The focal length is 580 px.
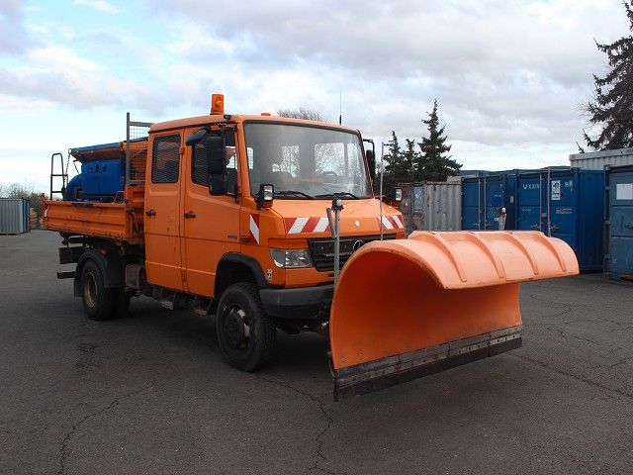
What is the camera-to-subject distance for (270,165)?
5.79 m

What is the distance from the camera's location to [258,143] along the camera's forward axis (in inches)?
228

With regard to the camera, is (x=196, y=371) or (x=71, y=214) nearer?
(x=196, y=371)

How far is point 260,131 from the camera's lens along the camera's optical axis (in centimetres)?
582

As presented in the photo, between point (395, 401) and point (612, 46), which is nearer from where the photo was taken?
point (395, 401)

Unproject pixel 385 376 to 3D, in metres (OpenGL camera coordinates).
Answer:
(0.54, -1.09, -4.52)

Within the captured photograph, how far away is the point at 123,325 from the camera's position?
27.4 ft

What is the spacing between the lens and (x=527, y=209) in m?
14.7

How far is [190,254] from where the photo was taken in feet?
21.0

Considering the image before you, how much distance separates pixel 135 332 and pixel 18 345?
1439 mm

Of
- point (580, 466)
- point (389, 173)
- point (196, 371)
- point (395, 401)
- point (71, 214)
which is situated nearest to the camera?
point (580, 466)

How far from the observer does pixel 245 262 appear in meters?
5.57

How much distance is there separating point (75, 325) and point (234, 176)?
425 centimetres

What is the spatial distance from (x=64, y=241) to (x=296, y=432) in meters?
6.74

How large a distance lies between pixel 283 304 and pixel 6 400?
8.58ft

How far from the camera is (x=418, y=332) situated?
4969 mm

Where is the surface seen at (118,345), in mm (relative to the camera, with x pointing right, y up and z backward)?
(-2461, -1344, -7141)

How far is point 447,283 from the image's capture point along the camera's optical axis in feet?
11.9

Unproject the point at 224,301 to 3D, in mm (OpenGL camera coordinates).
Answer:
(-952, -657, -5922)

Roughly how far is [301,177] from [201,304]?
75.8 inches

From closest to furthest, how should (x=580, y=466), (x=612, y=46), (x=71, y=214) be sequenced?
1. (x=580, y=466)
2. (x=71, y=214)
3. (x=612, y=46)

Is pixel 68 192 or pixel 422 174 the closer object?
pixel 68 192

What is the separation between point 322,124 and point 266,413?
320cm
